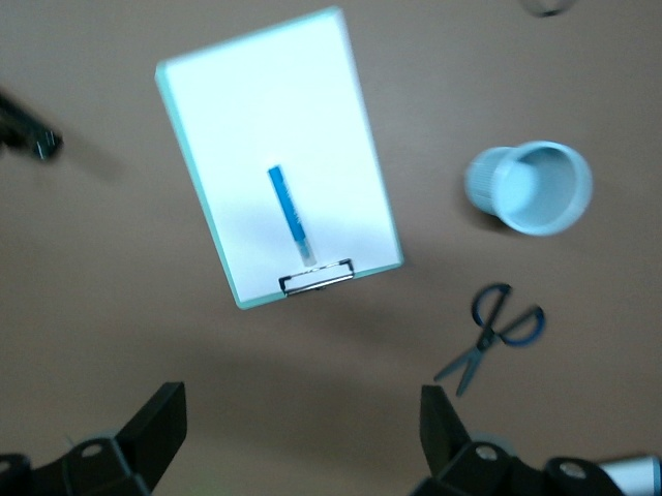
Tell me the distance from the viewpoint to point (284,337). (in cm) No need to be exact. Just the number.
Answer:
53
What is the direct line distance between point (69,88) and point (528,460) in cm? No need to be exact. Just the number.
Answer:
76
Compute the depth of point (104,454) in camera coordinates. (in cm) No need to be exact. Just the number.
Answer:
10
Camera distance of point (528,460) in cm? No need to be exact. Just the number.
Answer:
55
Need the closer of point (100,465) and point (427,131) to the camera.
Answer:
point (100,465)
